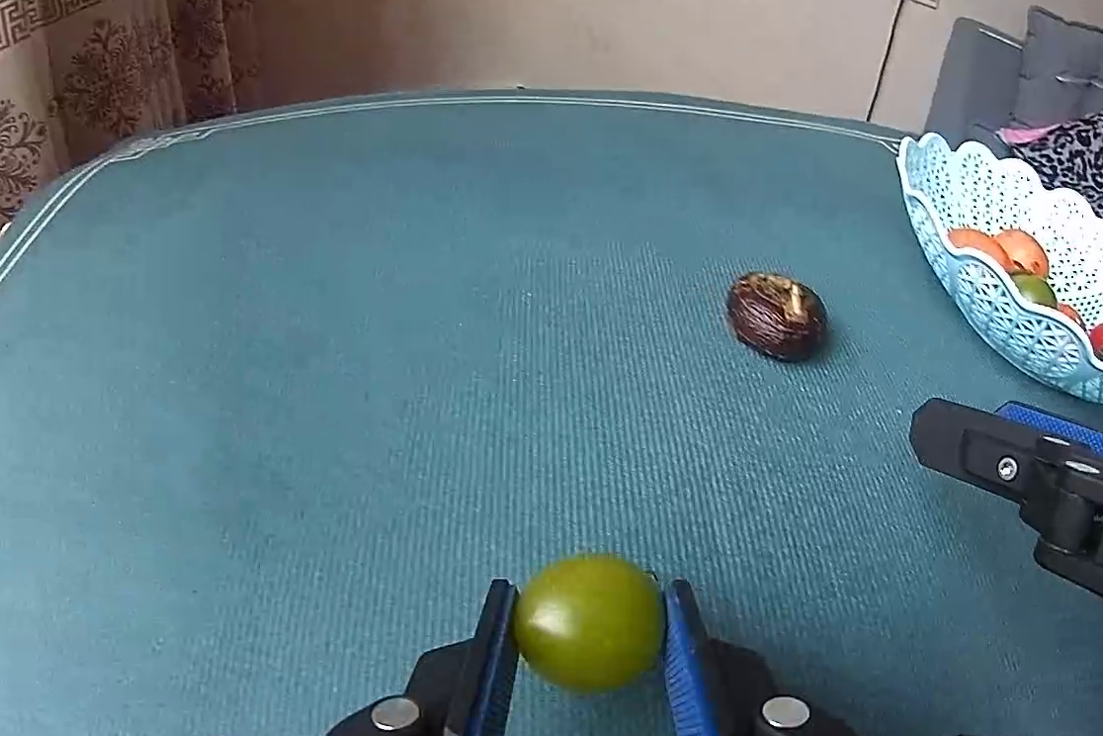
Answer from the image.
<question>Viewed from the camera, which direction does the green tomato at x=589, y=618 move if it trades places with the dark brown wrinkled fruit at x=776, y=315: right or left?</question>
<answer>Right.</answer>
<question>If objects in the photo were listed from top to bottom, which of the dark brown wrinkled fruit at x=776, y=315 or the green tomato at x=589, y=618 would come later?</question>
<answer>The green tomato.</answer>
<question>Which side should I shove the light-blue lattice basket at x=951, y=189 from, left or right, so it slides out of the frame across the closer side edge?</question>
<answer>Left.</answer>
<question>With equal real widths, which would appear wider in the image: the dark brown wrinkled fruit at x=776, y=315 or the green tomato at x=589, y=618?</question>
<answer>The green tomato.</answer>
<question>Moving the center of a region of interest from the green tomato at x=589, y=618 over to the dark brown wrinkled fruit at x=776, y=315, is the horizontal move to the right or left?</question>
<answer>Right.</answer>
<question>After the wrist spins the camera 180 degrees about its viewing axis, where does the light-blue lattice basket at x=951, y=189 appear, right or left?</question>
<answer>Left.</answer>
